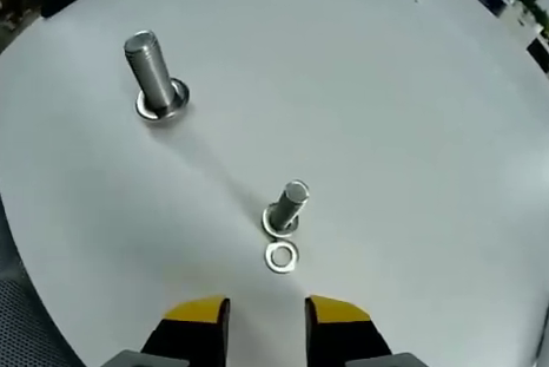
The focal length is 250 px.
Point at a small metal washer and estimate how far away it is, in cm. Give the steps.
Pixel: (273, 247)
Endpoints: (265, 257), (297, 257)
Apparent span = 297 - 265 = 32 px
Physical span ≈ 1.8 cm
Distance = focal length * physical span / apparent span = 250 * 1.8 / 32 = 14.1 cm
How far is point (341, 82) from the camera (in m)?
0.182
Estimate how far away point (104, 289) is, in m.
0.124
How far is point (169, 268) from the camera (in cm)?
13.2
